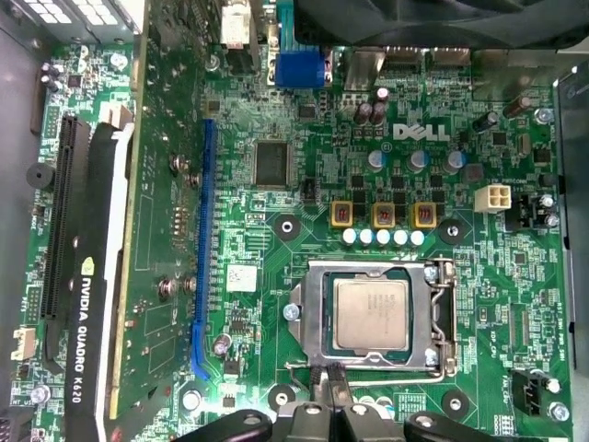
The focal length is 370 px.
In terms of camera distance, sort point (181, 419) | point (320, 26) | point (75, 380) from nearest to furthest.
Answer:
point (75, 380) → point (320, 26) → point (181, 419)

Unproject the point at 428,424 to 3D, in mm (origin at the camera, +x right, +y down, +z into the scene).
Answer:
(35, 53, 96)

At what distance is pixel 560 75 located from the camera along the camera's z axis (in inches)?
6.51

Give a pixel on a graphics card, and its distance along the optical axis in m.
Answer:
[92,275], 0.094 m

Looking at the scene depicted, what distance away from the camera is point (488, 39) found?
121 mm

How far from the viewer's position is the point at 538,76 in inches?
6.36

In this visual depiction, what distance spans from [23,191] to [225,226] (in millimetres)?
94

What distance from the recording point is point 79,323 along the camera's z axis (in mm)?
93

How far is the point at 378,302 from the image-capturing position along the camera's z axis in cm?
15.7

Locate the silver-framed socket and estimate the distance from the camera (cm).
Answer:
(313, 286), 16.0 cm

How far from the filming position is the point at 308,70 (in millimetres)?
162

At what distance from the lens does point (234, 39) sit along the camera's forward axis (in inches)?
5.92

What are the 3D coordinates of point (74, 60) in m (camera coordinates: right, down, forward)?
(-0.108, -0.081, 0.177)

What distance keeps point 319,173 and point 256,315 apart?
0.071 metres

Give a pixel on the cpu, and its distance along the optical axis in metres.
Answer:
[371, 316], 0.156 metres

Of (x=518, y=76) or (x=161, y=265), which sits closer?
(x=161, y=265)

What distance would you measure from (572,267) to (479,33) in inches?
4.64

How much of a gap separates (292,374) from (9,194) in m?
0.148

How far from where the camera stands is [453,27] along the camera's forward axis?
119 millimetres

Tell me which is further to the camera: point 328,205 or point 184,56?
point 328,205
